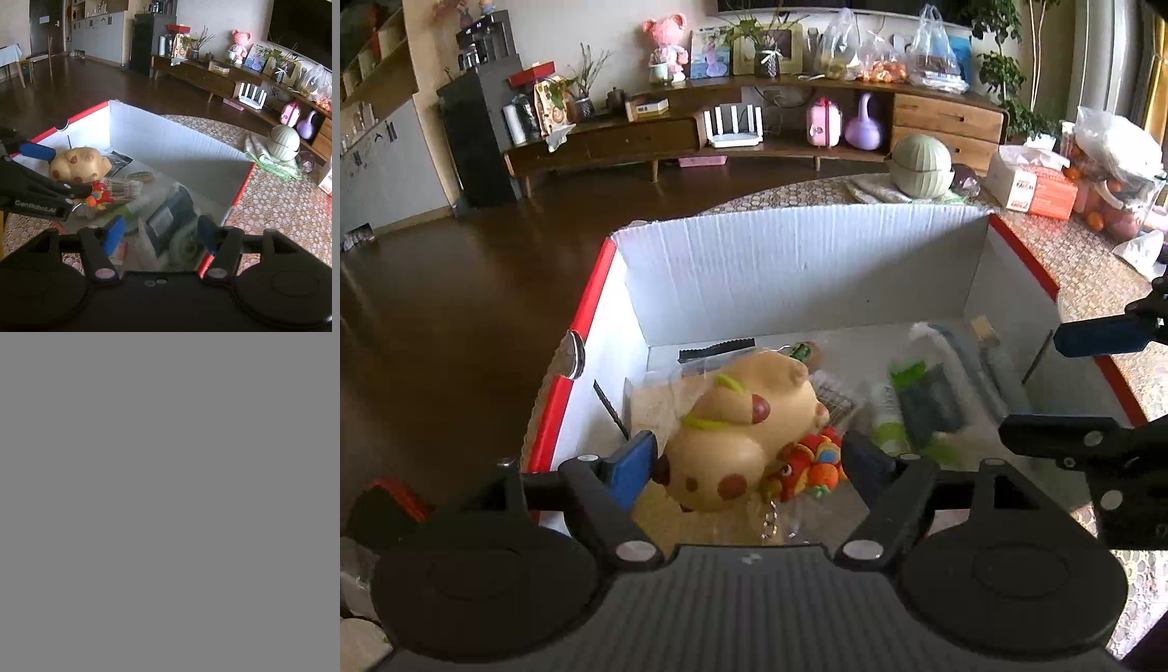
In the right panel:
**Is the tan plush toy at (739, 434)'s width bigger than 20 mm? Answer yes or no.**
yes

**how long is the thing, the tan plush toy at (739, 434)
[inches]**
about 2.7 in

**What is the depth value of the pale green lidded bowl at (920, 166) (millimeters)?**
about 415 mm

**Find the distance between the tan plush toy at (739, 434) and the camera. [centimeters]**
about 13.5 cm

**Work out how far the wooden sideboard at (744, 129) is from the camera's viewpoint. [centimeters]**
about 162.2 cm

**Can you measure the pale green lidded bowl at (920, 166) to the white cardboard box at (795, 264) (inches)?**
about 11.3 in

